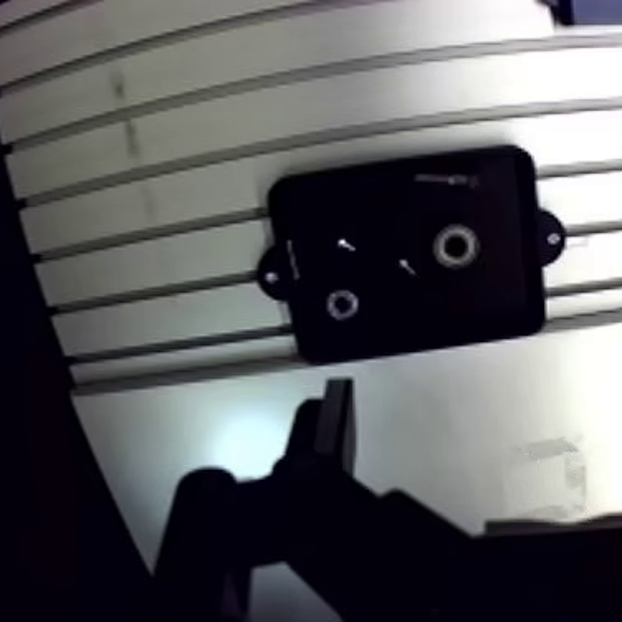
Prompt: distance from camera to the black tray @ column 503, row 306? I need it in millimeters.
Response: Around 500 millimeters.

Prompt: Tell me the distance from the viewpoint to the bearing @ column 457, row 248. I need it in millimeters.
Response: 483 millimeters or so.

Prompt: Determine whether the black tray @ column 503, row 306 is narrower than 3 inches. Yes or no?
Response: no

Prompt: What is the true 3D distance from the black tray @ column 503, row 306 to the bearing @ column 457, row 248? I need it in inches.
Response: The distance is about 2.4 inches.

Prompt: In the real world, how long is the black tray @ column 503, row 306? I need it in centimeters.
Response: About 24.3 centimeters, I think.

